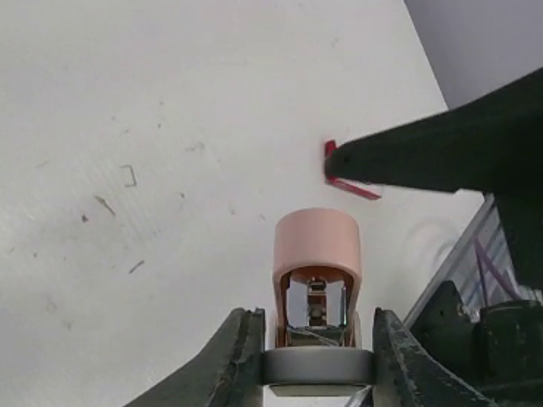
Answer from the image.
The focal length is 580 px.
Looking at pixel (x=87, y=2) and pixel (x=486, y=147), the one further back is pixel (x=87, y=2).
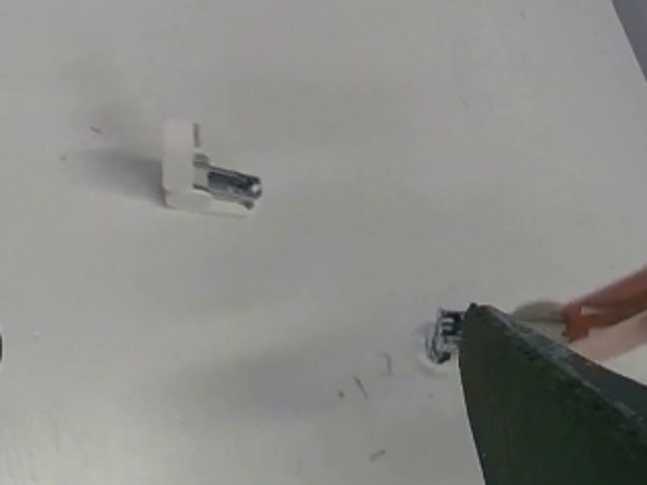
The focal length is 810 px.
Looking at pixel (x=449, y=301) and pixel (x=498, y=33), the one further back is pixel (x=498, y=33).
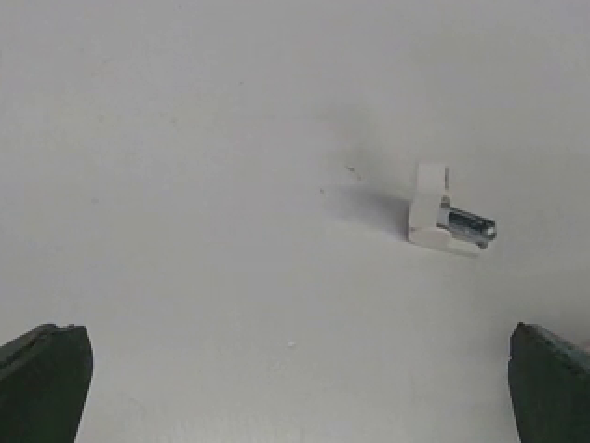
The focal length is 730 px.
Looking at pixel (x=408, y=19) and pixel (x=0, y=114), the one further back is pixel (x=408, y=19).
